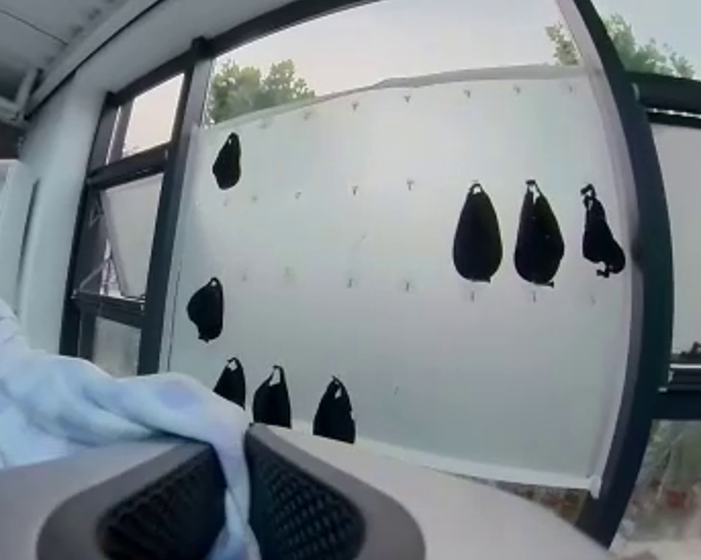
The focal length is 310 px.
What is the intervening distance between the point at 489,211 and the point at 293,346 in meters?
0.741

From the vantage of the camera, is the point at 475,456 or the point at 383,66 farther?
the point at 383,66

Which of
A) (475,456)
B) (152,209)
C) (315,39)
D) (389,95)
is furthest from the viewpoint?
(152,209)

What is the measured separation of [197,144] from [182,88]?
32.3cm

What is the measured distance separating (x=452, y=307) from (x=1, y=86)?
12.033 ft

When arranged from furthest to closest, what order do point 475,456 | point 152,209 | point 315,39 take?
point 152,209
point 315,39
point 475,456

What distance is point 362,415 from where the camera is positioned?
3.115 feet

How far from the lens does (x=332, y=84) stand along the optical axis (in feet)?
3.712

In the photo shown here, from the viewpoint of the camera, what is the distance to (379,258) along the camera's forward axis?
39.29 inches

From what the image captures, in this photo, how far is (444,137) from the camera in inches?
38.58

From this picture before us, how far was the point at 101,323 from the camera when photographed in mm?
1510

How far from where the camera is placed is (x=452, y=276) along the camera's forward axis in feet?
3.066

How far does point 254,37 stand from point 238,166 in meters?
0.736

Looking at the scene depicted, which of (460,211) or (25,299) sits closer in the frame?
(460,211)

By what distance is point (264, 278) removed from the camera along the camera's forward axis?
110.0 cm

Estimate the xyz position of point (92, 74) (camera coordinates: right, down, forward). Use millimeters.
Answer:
(-1578, -1415, 1328)

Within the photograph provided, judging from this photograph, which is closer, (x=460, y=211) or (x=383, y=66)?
(x=460, y=211)

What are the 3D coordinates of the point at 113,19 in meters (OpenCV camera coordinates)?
(-1.170, -1.496, 1.053)

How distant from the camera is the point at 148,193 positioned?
1.396m

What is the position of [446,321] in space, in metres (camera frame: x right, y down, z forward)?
(0.278, 0.118, 0.924)

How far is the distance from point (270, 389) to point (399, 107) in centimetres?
106.6

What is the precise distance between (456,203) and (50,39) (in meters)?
2.730

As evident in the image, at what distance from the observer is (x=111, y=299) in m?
1.263
